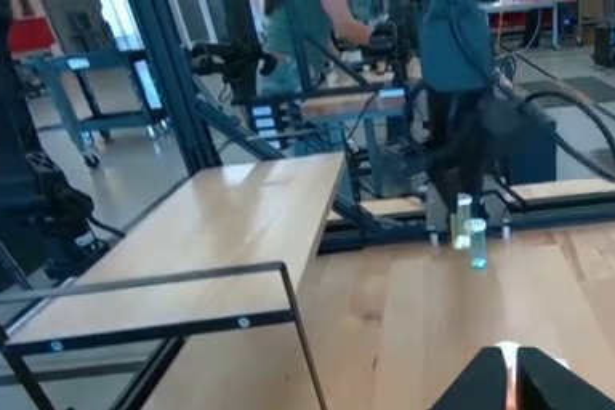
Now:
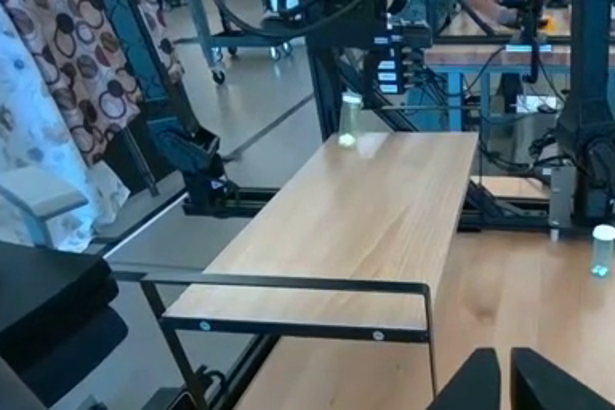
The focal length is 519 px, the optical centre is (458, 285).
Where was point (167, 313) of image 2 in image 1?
[11, 340]
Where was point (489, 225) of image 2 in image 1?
[370, 240]
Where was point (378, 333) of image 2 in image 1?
[244, 320]
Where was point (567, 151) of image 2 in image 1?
[438, 162]
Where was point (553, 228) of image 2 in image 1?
[431, 233]
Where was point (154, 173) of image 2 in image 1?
[23, 266]
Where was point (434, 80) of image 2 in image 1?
[316, 133]
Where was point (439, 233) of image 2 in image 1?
[304, 233]
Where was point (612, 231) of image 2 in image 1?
[482, 223]
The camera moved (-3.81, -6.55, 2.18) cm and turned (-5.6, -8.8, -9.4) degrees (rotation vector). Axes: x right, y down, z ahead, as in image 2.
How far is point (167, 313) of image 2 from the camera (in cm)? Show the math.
In image 1: (11, 340)
Lens distortion: too large to triangulate
Depth by eye ≈ 37.6 cm
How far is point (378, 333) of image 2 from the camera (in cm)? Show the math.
In image 1: (244, 320)
Lens distortion: small
With the camera's turn undone = (244, 320) rotated by (5.6, 8.8, 9.4) degrees = (333, 241)
Shift in y = 241 - 333 = -92 px
Pixels from centre = 241 - 285 = -44 px
Depth = (focal length · move down - pixels from centre · move ahead) / shift = (519 · (-6.55) - (-44) · 2.18) / (-92) = (-3399.45 - (-95.92)) / (-92) = -3303.53 / (-92) = 35.9 cm
